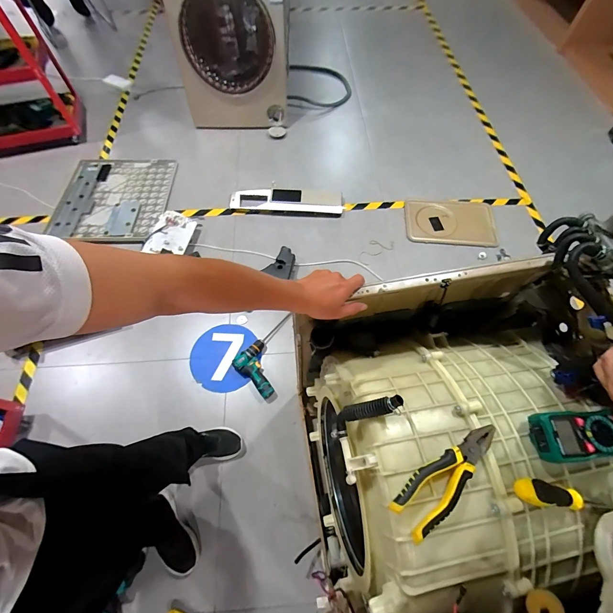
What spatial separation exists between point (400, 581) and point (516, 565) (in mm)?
161

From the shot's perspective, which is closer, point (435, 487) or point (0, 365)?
point (435, 487)

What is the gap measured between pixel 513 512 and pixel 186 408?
1094mm

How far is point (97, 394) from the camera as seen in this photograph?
123.6 centimetres

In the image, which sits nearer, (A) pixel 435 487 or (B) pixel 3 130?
(A) pixel 435 487

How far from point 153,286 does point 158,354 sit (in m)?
1.153

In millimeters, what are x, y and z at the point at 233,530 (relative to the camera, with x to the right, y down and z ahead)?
(-240, 737, 1037)

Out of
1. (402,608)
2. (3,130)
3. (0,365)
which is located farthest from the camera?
(3,130)

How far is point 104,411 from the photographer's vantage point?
3.986ft

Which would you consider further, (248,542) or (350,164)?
(350,164)

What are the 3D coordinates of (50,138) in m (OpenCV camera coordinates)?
(-1.456, -0.956, 1.790)

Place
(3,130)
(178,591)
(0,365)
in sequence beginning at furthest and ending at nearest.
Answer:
1. (3,130)
2. (0,365)
3. (178,591)

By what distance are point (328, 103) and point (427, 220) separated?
39.84 inches

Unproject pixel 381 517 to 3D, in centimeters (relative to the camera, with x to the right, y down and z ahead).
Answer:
(11.4, 32.1, 47.9)

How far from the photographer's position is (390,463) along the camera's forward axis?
17.95 inches

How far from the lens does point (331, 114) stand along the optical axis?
1930 millimetres

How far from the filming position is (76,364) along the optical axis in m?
1.260

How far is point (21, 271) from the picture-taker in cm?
19.4

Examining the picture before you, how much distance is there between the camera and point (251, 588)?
0.959 metres

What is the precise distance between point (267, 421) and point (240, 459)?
157 millimetres

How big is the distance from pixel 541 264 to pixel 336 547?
93.8 centimetres

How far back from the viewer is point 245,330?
4.407 ft

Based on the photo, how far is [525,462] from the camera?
0.470m
